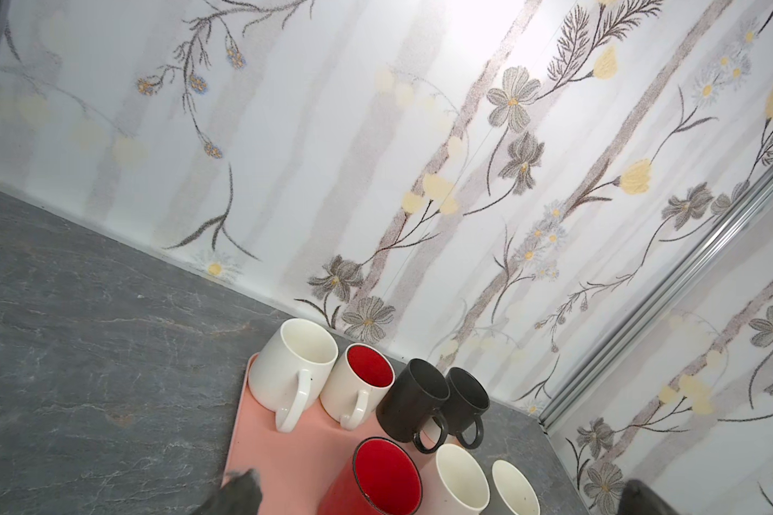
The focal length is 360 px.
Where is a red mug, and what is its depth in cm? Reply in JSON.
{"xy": [383, 488], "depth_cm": 42.3}
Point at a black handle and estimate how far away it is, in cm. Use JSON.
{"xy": [433, 414], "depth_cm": 55.2}
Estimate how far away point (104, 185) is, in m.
0.528
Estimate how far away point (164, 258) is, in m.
0.593
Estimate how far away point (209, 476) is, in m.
0.364
